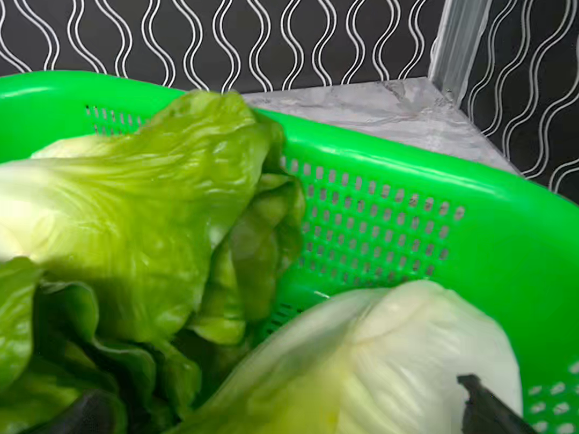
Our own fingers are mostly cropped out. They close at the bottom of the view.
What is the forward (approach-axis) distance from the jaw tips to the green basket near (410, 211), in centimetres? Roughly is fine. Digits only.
12

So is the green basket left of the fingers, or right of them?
right

